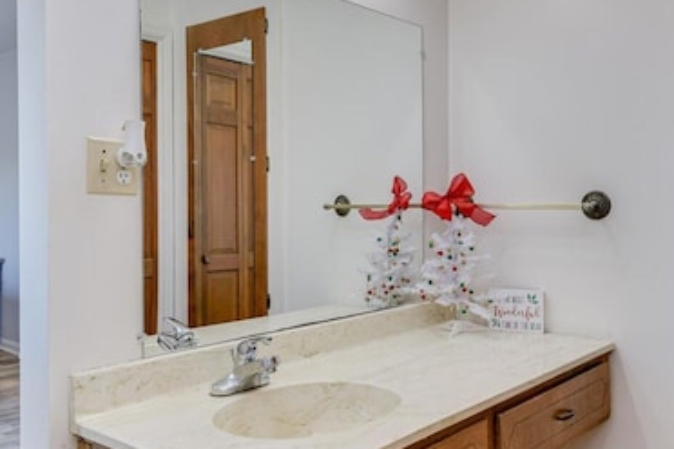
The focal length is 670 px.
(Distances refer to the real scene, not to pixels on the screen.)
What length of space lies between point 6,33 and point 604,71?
14.5 feet

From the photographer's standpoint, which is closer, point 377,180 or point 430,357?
point 430,357

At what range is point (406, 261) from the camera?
2260mm

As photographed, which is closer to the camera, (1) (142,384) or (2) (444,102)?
(1) (142,384)

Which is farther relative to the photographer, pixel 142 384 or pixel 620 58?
pixel 620 58

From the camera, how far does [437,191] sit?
7.73 feet

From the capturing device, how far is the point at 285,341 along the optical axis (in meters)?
1.76

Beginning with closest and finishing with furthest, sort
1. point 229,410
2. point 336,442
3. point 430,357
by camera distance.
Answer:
point 336,442 → point 229,410 → point 430,357

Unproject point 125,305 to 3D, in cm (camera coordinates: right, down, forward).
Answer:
(-45, 17, 146)

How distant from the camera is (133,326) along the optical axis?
4.81 ft

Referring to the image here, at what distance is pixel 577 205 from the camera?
209cm

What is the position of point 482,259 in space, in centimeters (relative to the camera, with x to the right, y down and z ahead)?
(49, 12, 224)

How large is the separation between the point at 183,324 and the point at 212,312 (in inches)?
4.5

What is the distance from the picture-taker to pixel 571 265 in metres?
2.12

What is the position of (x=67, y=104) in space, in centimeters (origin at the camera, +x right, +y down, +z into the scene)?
(-54, -24, 134)

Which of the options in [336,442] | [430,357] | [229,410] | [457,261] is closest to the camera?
[336,442]

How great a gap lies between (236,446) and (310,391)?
1.39 ft

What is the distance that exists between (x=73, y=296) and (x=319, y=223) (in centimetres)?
85

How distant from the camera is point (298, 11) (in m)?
1.91

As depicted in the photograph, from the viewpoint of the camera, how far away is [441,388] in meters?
1.51

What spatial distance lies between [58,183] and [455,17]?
1588 millimetres

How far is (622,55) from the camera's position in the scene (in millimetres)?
2016

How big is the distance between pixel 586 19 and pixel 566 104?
27 centimetres
